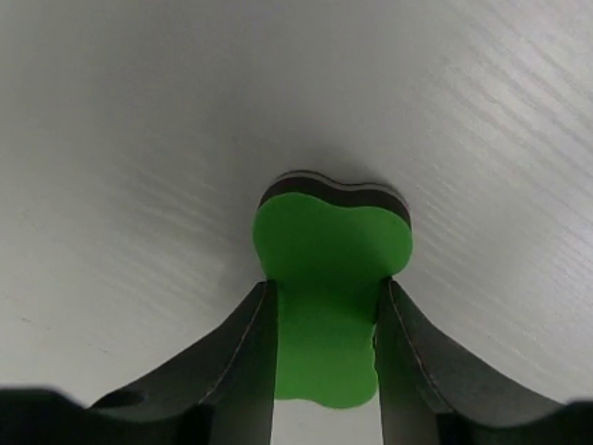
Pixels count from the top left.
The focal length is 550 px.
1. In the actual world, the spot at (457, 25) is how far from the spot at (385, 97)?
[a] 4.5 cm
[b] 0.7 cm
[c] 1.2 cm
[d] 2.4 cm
d
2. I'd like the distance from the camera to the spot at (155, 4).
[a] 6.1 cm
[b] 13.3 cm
b
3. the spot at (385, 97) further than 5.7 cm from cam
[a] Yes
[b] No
a
